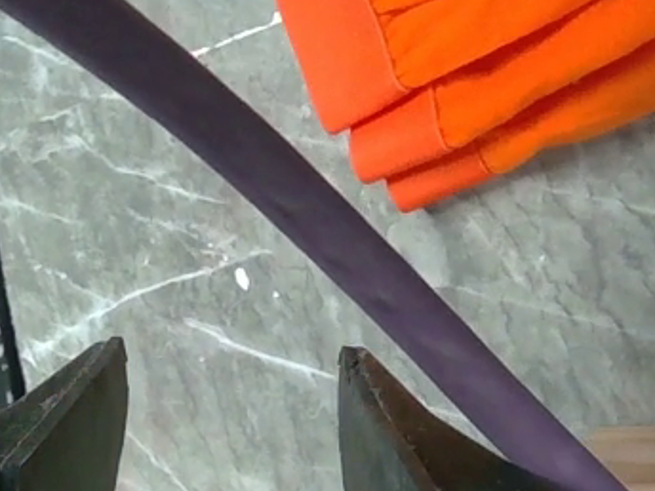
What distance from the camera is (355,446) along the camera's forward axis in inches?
4.56

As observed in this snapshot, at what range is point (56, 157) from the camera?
0.345 m

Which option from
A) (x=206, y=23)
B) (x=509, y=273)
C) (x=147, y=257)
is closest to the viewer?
(x=509, y=273)

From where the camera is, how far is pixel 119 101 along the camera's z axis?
1.066ft

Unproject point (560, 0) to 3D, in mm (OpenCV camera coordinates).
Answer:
(57, -60, 209)

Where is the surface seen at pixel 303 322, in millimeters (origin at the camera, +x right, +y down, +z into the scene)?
(-9, 27, 290)

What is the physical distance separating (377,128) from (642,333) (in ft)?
0.305

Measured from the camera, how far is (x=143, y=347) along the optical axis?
12.97 inches

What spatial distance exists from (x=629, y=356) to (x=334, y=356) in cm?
9.5

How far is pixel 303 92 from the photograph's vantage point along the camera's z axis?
0.282 metres

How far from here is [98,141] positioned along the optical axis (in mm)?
332

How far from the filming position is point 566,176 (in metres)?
0.241

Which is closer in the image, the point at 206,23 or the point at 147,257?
the point at 206,23

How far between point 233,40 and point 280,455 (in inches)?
5.94

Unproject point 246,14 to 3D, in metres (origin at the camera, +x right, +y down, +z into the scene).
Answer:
(-0.029, -0.081, 0.291)

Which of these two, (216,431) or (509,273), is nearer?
(509,273)

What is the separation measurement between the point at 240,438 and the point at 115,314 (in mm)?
76

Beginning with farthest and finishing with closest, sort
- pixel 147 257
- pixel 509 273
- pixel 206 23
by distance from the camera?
1. pixel 147 257
2. pixel 206 23
3. pixel 509 273

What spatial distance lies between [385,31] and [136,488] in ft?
0.708

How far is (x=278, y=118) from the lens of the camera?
11.34 inches

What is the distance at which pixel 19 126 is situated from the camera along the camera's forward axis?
35.5cm

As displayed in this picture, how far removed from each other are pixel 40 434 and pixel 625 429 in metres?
0.187
